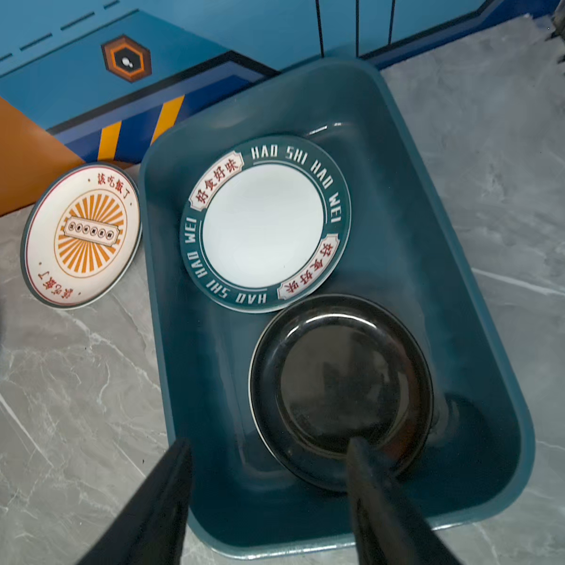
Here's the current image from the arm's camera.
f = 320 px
### Is the distance from the gripper's pointing line to the white green-rimmed plate @ column 264, row 228 at most 0.05 m? Return a boolean.
True

### From the gripper's fingertips, is the white sunburst plate @ column 82, row 228 farther than 0.2 m away in a straight line? Return a boolean.
True

### What displacement of the black plate @ column 340, row 369, in camera-frame left/right, up/down and forward/back, would make it coincide with the white sunburst plate @ column 82, row 228?
0.304 m to the left; 0.134 m up; 0.130 m forward

